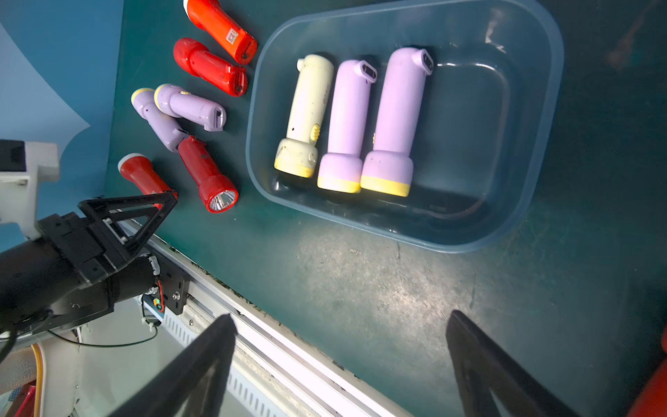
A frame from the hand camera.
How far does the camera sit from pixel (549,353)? approximately 7 inches
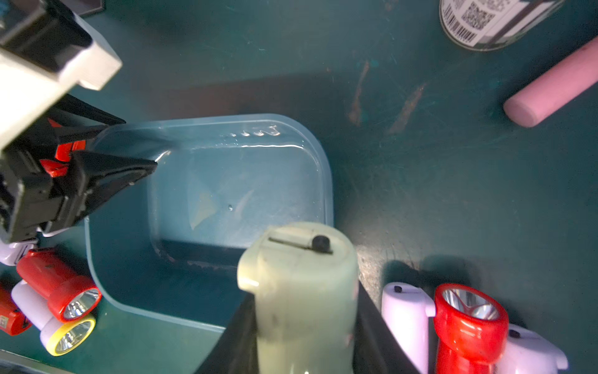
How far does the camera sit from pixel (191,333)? approximately 10 inches
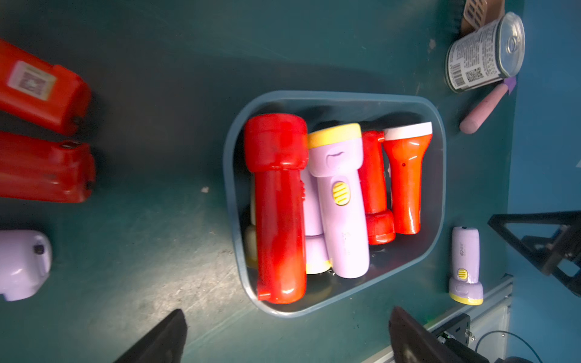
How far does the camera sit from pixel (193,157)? approximately 7 inches
